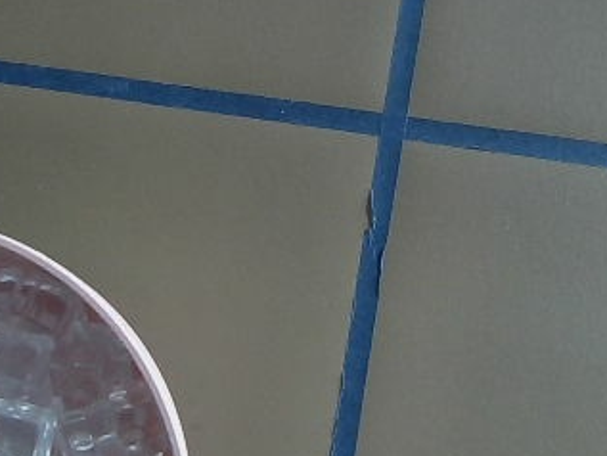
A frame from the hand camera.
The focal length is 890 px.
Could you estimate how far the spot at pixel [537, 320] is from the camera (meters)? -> Around 0.376 meters.
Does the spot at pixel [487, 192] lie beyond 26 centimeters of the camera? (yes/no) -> Yes.
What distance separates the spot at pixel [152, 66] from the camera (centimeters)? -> About 38.5 centimeters.
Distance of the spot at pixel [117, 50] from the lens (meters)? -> The camera is 0.386 meters from the spot at pixel [117, 50].
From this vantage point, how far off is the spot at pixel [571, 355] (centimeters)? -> Somewhere near 37.5 centimeters.
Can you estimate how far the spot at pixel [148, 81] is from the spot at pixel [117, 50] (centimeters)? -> Straight line: 2.0 centimeters.
